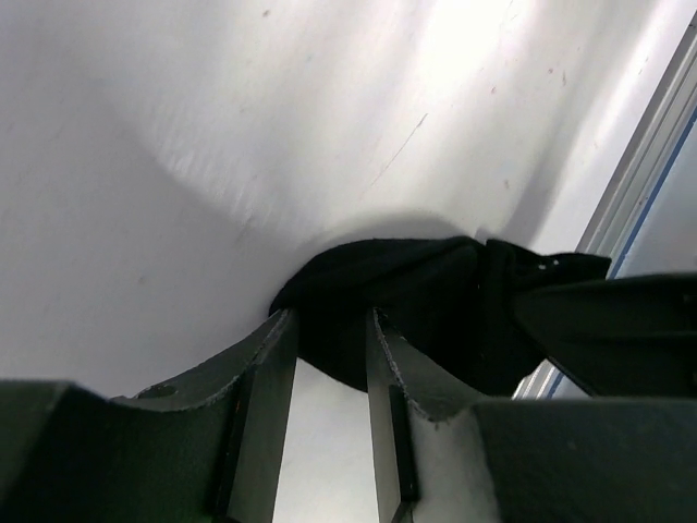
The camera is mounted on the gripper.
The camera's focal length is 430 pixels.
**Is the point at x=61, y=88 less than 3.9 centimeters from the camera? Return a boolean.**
False

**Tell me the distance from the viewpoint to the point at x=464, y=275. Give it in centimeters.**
Around 19.6 centimeters.

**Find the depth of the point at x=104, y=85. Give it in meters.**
Around 0.096 meters.

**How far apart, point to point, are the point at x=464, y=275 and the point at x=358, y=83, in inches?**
Around 3.9 inches.

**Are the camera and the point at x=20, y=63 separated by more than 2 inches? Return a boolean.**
True

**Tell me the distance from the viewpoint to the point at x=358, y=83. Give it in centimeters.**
Around 13.8 centimeters.

